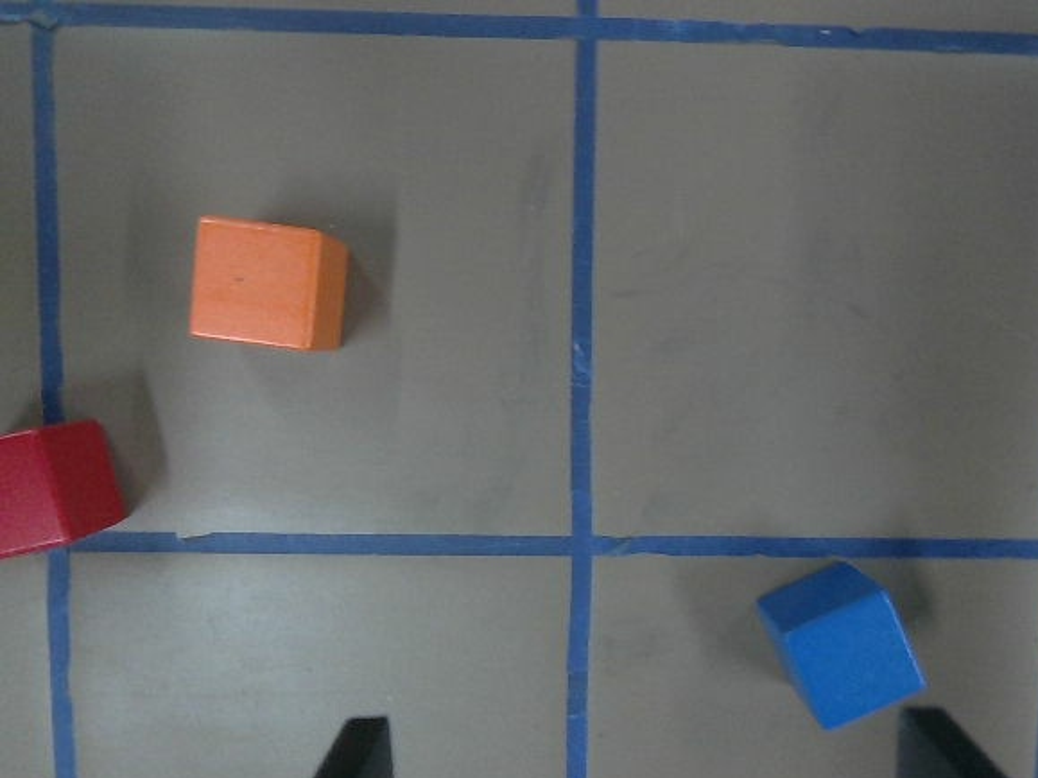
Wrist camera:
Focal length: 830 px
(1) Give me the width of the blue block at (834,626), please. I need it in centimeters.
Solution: 5.3 cm
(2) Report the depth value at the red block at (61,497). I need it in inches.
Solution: 13.6 in
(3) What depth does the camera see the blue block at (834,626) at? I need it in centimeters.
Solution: 35.8 cm
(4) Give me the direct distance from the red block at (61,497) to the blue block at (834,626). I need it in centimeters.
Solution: 33.0 cm
